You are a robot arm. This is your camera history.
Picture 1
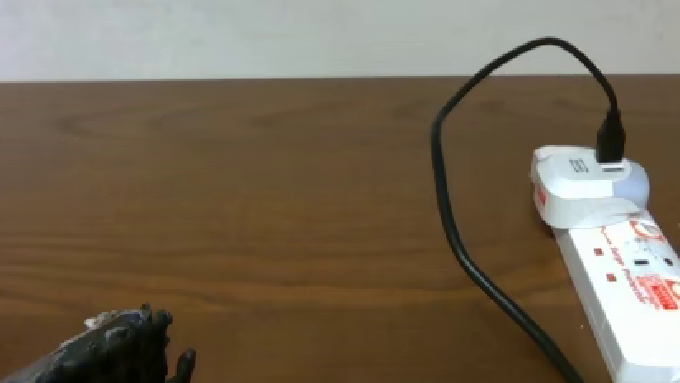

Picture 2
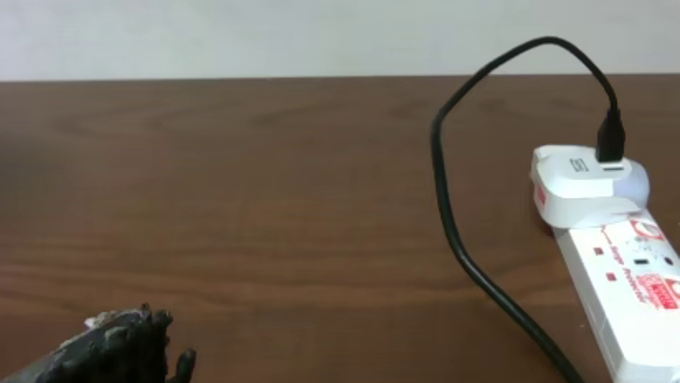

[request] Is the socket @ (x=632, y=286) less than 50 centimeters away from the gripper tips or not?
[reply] Yes.
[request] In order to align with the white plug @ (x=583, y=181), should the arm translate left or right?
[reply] Right.
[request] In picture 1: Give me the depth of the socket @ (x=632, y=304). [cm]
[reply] 28.6 centimeters.
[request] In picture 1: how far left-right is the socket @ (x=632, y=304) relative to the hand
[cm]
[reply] 11.2 centimeters to the right.
